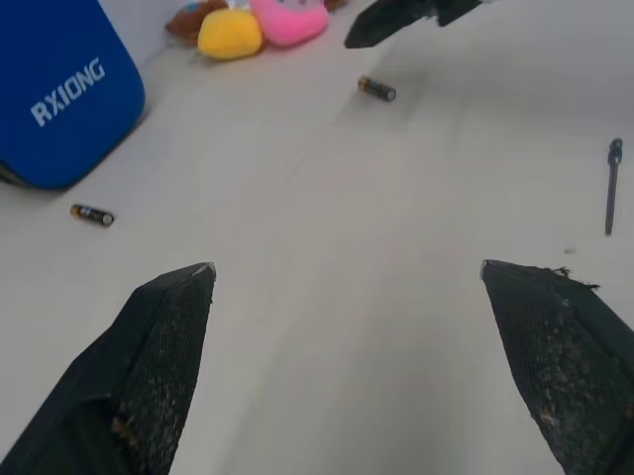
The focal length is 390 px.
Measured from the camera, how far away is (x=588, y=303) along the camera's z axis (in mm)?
69

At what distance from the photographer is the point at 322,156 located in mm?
362

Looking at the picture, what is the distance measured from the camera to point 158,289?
7.6cm

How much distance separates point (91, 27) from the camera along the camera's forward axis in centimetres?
40.3

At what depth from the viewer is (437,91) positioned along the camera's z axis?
1.291ft

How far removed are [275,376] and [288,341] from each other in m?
0.023

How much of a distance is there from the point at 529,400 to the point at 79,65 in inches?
18.88

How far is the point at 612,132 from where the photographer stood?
0.998 feet

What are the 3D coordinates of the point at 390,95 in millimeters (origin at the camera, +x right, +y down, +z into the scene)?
(73, -144, 394)

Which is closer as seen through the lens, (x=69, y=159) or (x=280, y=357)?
(x=280, y=357)

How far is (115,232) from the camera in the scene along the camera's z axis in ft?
1.144

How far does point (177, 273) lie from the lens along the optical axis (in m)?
0.092

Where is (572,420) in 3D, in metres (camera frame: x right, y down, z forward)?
(0.044, 0.032, 0.068)

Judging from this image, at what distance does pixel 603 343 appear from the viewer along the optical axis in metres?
0.061

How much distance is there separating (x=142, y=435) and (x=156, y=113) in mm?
511

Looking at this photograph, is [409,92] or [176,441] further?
[409,92]

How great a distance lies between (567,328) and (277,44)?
0.538 m

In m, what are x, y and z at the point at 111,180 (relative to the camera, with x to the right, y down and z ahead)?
(-0.219, -0.061, 0.411)

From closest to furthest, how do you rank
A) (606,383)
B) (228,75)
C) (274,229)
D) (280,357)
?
1. (606,383)
2. (280,357)
3. (274,229)
4. (228,75)

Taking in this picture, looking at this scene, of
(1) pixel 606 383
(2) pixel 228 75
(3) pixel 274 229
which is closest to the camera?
(1) pixel 606 383

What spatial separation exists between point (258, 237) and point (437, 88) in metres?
0.243

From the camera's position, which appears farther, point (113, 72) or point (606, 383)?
point (113, 72)

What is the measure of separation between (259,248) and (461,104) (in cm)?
23.7
